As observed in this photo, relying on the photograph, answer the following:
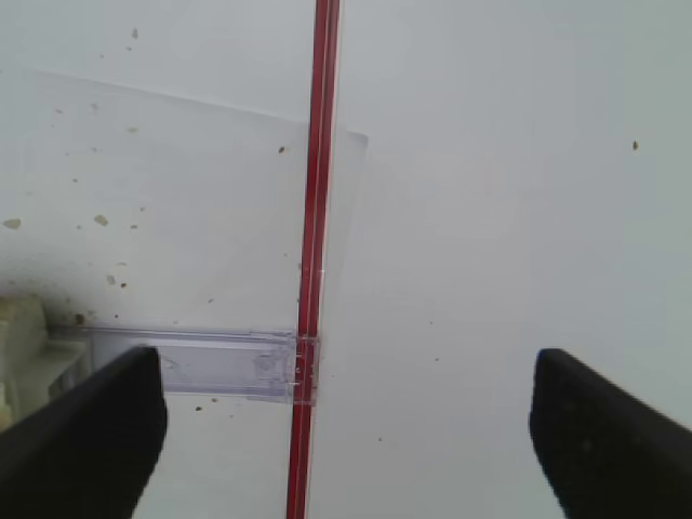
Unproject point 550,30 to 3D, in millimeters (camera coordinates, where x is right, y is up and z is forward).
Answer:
(92, 97, 243)

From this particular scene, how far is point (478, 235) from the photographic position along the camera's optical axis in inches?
10.52

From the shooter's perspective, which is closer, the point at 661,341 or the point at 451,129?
the point at 451,129

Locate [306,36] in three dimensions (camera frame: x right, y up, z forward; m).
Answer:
(-0.019, 0.093, 0.238)

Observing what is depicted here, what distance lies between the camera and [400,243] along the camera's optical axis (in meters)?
0.266

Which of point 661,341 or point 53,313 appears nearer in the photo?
point 53,313

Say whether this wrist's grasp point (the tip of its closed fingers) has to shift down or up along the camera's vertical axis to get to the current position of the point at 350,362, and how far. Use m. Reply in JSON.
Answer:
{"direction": "down", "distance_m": 0.031}

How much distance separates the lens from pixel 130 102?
0.241 meters

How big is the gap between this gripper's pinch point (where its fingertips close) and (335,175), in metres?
0.151

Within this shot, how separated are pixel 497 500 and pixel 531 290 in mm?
131

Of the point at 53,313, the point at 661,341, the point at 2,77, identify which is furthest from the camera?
the point at 661,341

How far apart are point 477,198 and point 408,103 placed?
0.191 ft

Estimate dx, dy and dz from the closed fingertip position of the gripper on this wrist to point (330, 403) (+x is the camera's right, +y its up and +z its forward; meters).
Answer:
(-0.010, -0.055, 0.169)

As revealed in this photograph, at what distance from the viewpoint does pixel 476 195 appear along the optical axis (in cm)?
26.2

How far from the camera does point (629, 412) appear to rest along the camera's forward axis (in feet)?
0.290

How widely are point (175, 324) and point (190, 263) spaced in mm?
34

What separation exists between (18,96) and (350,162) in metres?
0.152

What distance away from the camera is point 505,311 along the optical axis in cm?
27.9

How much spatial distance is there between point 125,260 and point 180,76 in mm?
93

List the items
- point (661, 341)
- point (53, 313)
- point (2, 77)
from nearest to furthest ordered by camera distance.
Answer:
point (2, 77), point (53, 313), point (661, 341)

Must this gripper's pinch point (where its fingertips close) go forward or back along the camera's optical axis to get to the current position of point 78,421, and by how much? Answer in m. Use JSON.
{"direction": "back", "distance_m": 0.033}

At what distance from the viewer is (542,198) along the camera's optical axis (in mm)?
264

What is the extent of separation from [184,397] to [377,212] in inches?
5.62

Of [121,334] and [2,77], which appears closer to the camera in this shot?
[2,77]

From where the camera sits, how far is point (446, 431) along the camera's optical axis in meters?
0.297

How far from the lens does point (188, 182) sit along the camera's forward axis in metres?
0.252

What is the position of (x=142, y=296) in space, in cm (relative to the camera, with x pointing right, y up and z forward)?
(-10.4, -2.7, 26.6)
